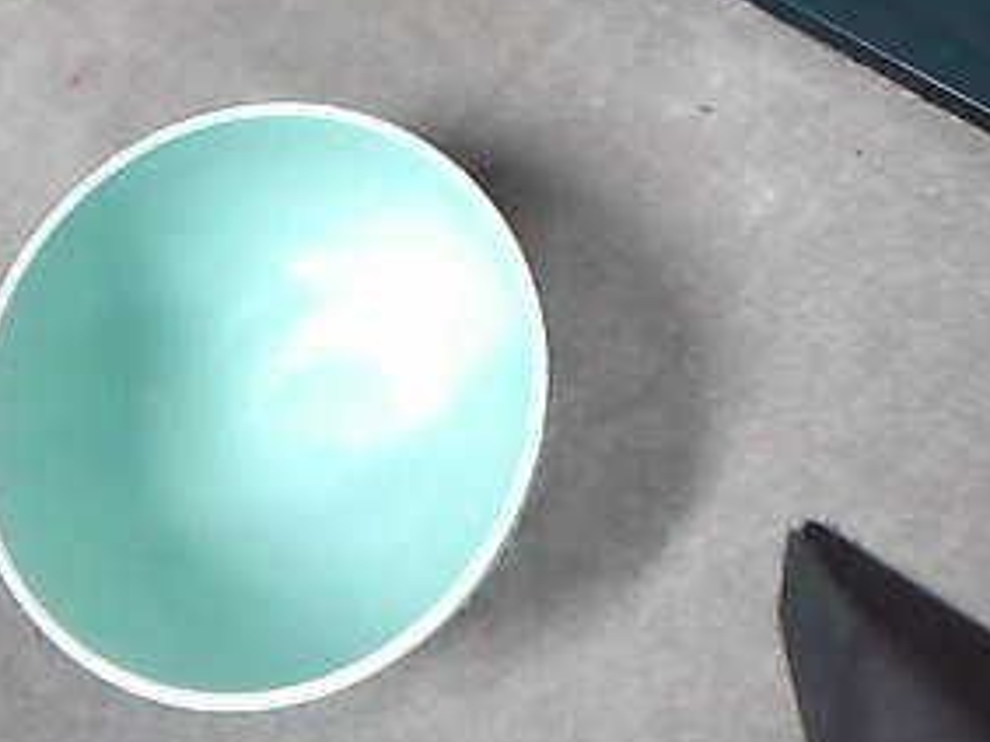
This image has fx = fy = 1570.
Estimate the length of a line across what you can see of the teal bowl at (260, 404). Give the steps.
Actual size ≈ 12.1 cm
Edge pixels: (257, 106), (257, 712)
Size in pixels = 712 − 106 = 606 px
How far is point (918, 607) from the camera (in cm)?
10.5
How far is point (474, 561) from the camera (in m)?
0.279
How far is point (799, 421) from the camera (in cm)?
33.0
